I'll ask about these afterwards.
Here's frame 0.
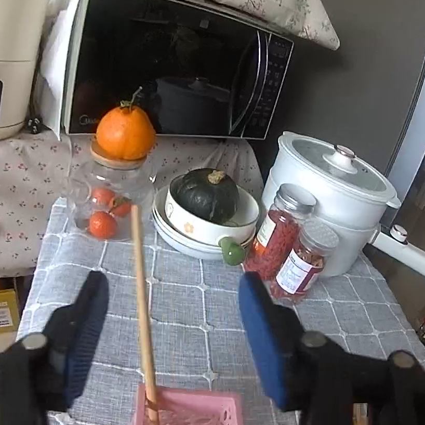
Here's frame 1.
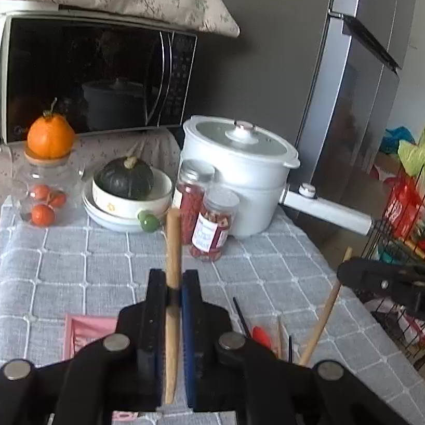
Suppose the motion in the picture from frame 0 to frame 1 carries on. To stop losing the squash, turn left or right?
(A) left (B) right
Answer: A
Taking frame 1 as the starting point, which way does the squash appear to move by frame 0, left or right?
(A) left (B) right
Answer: B
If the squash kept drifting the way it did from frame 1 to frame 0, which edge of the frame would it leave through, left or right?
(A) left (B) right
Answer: B
